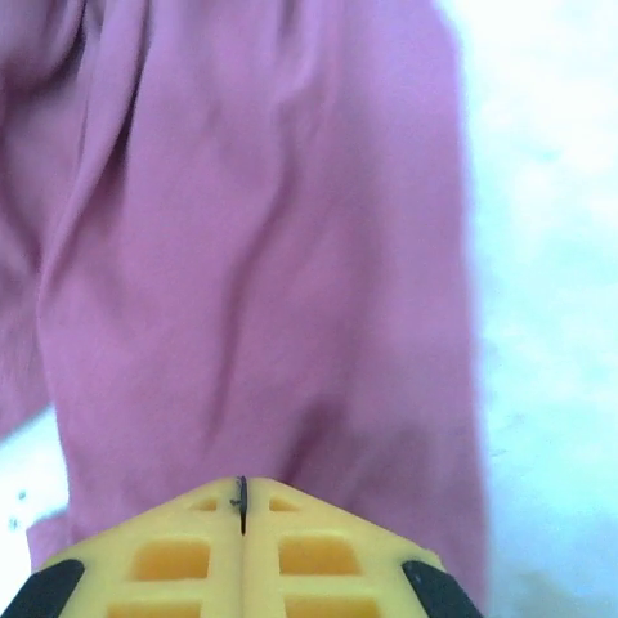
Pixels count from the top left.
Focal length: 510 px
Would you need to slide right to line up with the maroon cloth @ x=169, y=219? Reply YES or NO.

NO.

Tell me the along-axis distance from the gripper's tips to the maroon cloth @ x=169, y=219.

Moving straight along its axis, the tool tip reaches the level of the maroon cloth @ x=169, y=219 after 13.0 centimeters.

